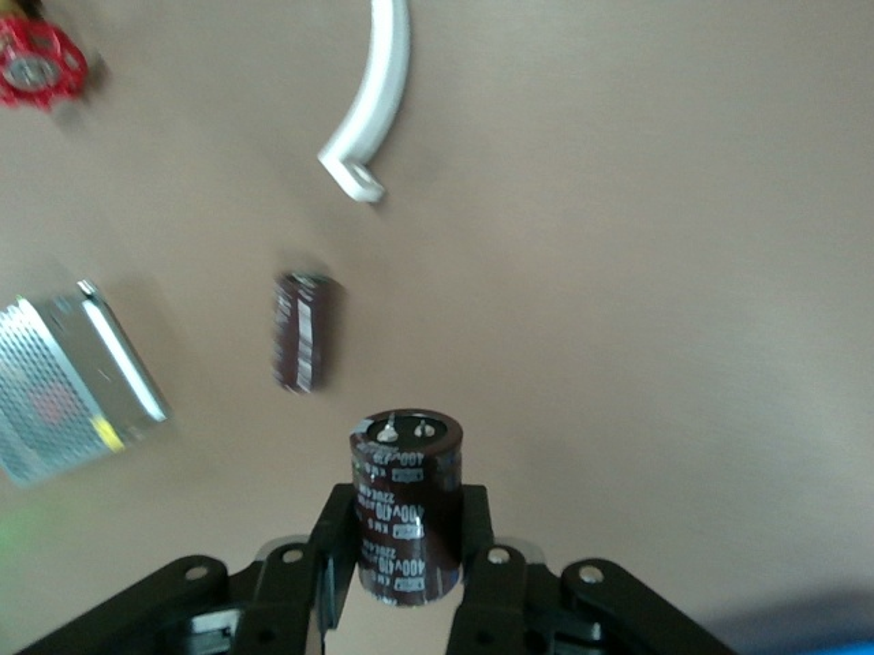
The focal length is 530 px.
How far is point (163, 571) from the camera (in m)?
0.111
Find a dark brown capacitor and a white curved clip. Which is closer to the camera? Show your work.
Dark brown capacitor: at (404, 513), depth ≈ 13.0 cm
White curved clip: at (376, 104), depth ≈ 24.0 cm
Depths: 13.0 < 24.0
Closer to the camera: dark brown capacitor
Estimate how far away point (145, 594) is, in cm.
10.2
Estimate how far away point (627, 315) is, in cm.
26.5
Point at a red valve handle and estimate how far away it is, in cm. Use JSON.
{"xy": [41, 62], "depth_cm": 26.7}
